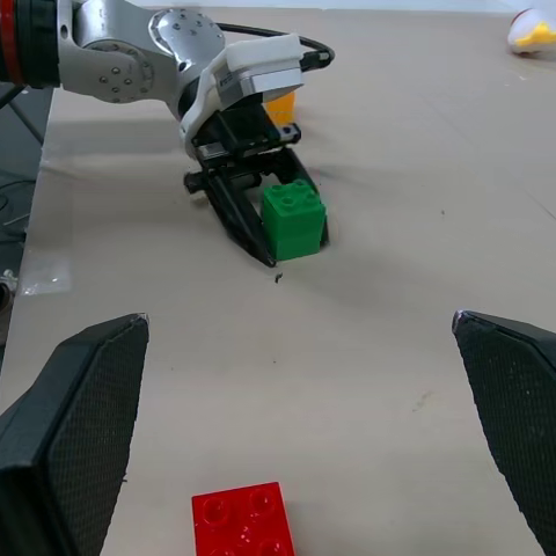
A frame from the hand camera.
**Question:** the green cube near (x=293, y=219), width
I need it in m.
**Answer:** ~0.042 m.

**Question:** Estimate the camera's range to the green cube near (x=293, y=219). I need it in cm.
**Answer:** ~28.1 cm.

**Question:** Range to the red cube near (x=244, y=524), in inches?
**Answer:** ~6.0 in.

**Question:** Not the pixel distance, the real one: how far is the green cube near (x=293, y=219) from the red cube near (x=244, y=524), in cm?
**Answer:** ~17.6 cm.

